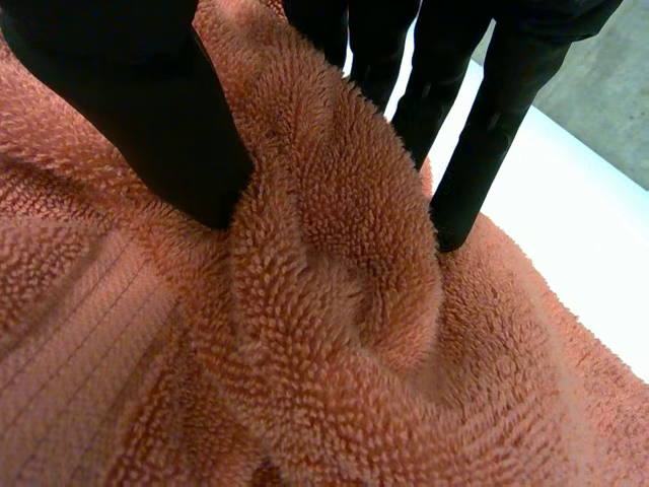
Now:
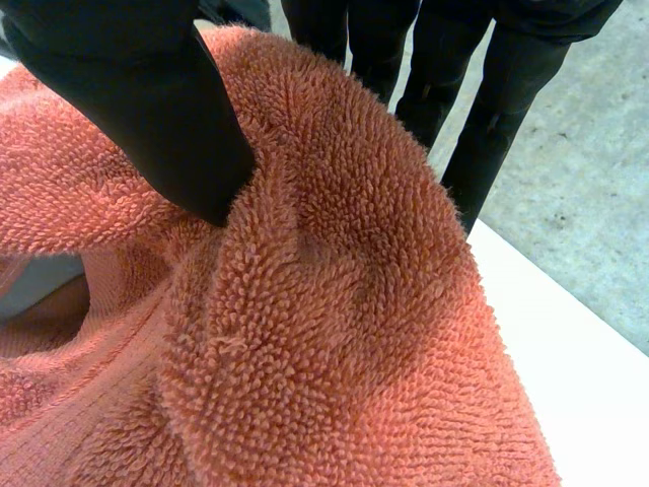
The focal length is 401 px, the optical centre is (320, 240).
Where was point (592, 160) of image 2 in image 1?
out of view
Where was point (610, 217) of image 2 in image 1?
out of view
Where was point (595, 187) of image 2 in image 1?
out of view
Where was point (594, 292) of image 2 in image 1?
out of view
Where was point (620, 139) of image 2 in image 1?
out of view
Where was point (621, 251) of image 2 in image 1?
out of view
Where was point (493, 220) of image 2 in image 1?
[622, 159]
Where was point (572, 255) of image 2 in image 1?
out of view
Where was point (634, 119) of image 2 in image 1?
out of view
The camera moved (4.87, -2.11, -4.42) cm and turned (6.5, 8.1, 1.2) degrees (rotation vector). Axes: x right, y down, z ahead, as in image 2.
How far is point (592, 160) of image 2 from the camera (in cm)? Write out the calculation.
Match in image 1: out of view, so can't triangulate
Estimated depth ≈ 54.8 cm
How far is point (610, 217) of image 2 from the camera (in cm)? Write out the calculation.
Match in image 1: out of view, so can't triangulate
Estimated depth ≈ 54.6 cm
